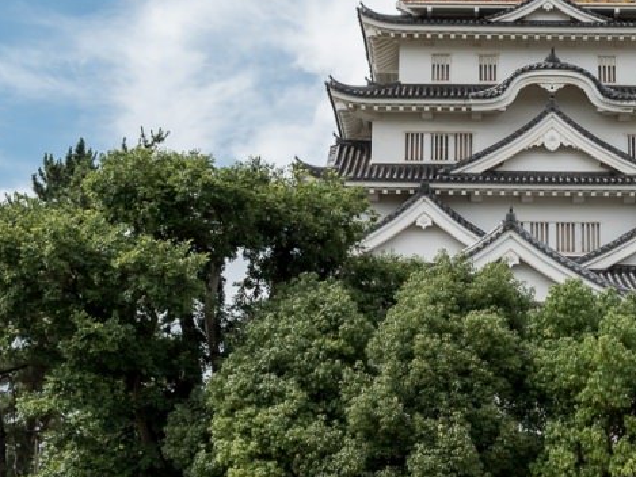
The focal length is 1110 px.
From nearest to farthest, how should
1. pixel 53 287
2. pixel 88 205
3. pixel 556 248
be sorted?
pixel 53 287 < pixel 88 205 < pixel 556 248

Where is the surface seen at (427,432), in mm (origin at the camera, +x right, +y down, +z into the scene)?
(1779, 3143, 17908)

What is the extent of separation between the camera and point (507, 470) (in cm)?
1858

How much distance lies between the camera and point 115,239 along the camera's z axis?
20618mm

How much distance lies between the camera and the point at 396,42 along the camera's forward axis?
35.9 m

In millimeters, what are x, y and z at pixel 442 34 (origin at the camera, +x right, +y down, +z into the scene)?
(3982, -6538, 35096)

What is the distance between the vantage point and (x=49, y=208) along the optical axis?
2362cm

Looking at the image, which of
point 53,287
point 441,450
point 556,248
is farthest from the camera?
point 556,248

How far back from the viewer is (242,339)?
2078 centimetres

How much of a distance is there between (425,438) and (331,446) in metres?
1.54

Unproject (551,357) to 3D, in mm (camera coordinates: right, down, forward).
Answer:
(4039, 2064, 18959)

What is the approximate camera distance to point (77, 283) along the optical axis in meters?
21.0

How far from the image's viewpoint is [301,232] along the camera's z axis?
22248 mm

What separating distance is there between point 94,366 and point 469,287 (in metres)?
6.98

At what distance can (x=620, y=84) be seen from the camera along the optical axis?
115 ft

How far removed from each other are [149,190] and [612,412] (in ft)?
31.3

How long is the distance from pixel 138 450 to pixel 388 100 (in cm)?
1636

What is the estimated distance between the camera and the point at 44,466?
21141 mm

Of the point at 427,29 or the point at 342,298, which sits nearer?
the point at 342,298

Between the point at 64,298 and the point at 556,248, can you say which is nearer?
the point at 64,298

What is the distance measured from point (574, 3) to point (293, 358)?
20628 millimetres

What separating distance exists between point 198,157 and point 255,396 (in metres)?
5.20
